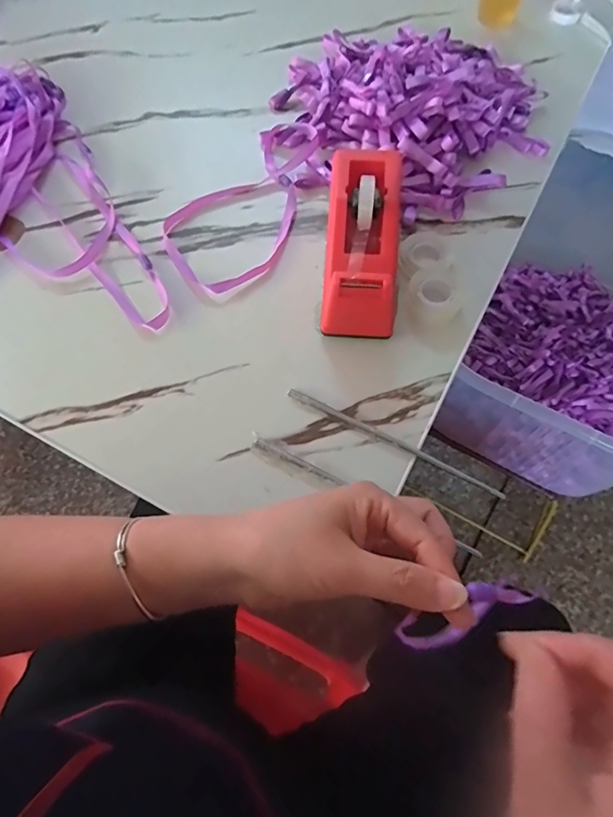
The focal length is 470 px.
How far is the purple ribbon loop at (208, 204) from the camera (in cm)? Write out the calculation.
Edge pixels: (174, 266), (296, 193)
True size ≈ 13.6 cm
Size in pixels = √((296 - 174)² + (266 - 193)²) = 142 px
Depth = focal length · true size / size in pixels = 470 · 13.6 / 142 = 45.0 cm
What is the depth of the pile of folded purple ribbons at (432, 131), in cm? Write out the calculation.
Edge pixels: (261, 144), (548, 146)
True size ≈ 29.7 cm
Size in pixels = √((548 - 261)² + (146 - 144)²) = 287 px
Depth = focal length · true size / size in pixels = 470 · 29.7 / 287 = 48.6 cm
